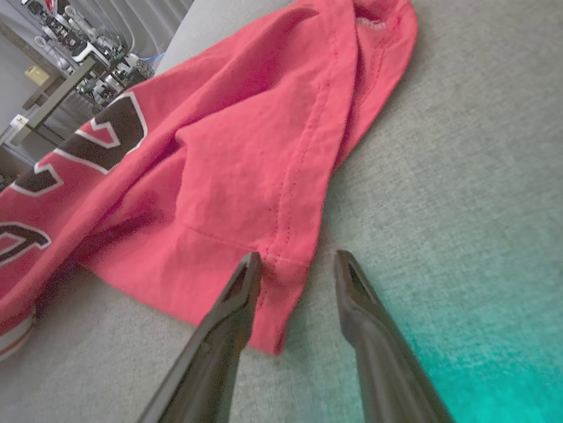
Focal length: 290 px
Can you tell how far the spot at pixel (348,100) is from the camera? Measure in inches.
I'd estimate 5.0 in.
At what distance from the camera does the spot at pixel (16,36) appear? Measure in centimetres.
236.6 cm or so.
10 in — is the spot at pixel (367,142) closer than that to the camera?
yes
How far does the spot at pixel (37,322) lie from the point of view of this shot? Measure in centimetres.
The spot at pixel (37,322) sits about 20.4 cm away.
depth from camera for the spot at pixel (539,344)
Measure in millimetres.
Roughly 65 mm.
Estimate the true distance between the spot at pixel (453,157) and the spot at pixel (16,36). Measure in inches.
About 138.1 in apart.
